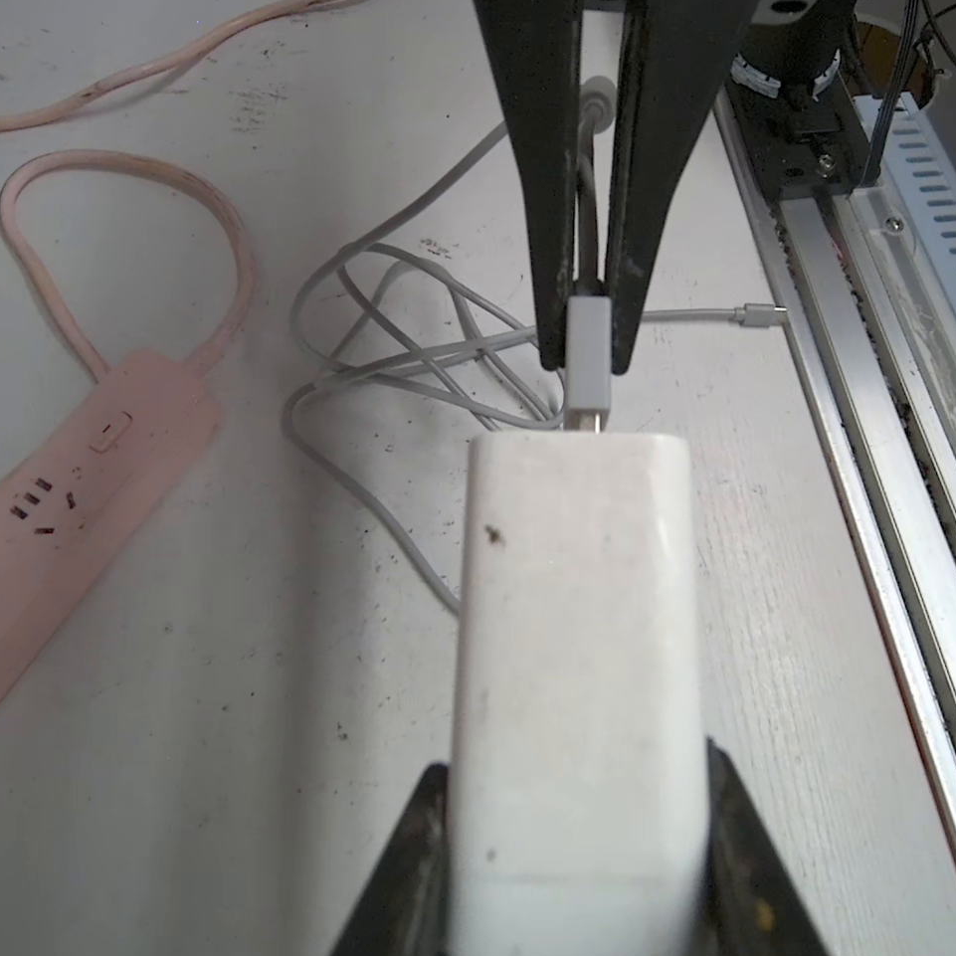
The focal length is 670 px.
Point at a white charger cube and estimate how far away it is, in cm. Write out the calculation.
Pixel: (579, 760)
Edge pixels: (457, 697), (699, 703)
Size in the image = √((699 - 457)² + (703 - 697)²) = 242 px
True size ≈ 2.9 cm
Distance = focal length · true size / size in the image = 670 · 2.9 / 242 = 8.0 cm
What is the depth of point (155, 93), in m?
0.420
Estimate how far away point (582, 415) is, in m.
0.118
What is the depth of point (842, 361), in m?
0.344
